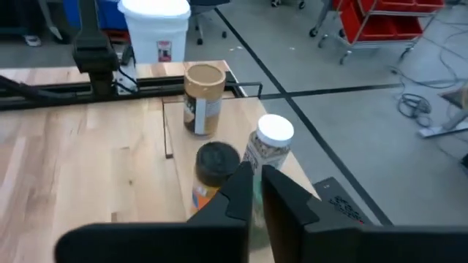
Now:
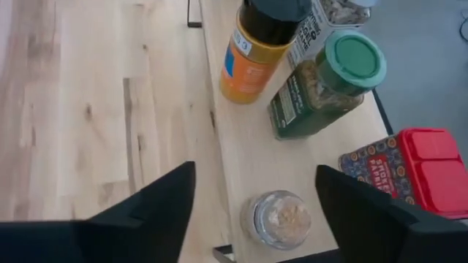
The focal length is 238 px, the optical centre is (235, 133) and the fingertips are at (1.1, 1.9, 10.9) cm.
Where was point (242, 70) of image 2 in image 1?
[203, 203]
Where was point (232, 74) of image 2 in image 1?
[198, 207]
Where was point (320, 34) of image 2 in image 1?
[259, 165]
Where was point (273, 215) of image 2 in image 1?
out of view
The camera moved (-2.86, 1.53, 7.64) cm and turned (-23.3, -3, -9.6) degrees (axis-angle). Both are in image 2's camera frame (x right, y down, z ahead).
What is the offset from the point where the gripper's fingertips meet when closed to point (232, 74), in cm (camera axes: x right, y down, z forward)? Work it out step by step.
Match in image 1: (198, 207)
Lens distortion: small
With the camera's turn undone = (198, 207) rotated by (23.3, 3, 9.6) degrees = (209, 102)
Shift in y = 102 − 74 = 28 px
Pixels from centre = 102 − 133 = -31 px
Depth = (focal length × move down − pixels from centre × move ahead) ÷ shift = (238 × 1.53 − (-31) × 7.64) ÷ 28 = (364.14 − (-236.84)) ÷ 28 = 600.98 ÷ 28 = 21.5 cm
Right of the camera = (x − centre x) × depth ÷ focal length = (232 − 235) × 21.5 ÷ 238 = -0.3 cm
Down from the camera = (y − centre y) × depth ÷ focal length = (74 − 133) × 21.5 ÷ 238 = -5.3 cm
From the fingertips = (right, down, depth) − fingertips = (-0.3, -5.3, 21.5) − (1.1, 1.9, 10.9) = (-1.4, -7.2, 10.6) cm
Is that point where the fingertips would close? no
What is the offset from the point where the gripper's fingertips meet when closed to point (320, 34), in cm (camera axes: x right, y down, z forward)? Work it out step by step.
Match in image 1: (259, 165)
Lens distortion: small
With the camera's turn undone = (259, 165) rotated by (23.3, 3, 9.6) degrees = (275, 72)
Shift in x = 275 − 320 = -45 px
Pixels from centre = 275 − 235 = 40 px
Depth = (focal length × move right − pixels from centre × move ahead) ÷ shift = (238 × (-2.86) − 40 × 7.64) ÷ (-45) = (-680.68 − 305.6) ÷ (-45) = -986.28 ÷ (-45) = 21.9 cm
Right of the camera = (x − centre x) × depth ÷ focal length = (320 − 235) × 21.9 ÷ 238 = 7.8 cm
Down from the camera = (y − centre y) × depth ÷ focal length = (34 − 133) × 21.9 ÷ 238 = -9.1 cm
From the fingertips = (right, down, depth) − fingertips = (7.8, -9.1, 21.9) − (1.1, 1.9, 10.9) = (6.7, -11.0, 11.0) cm
Is that point where the fingertips would close? no
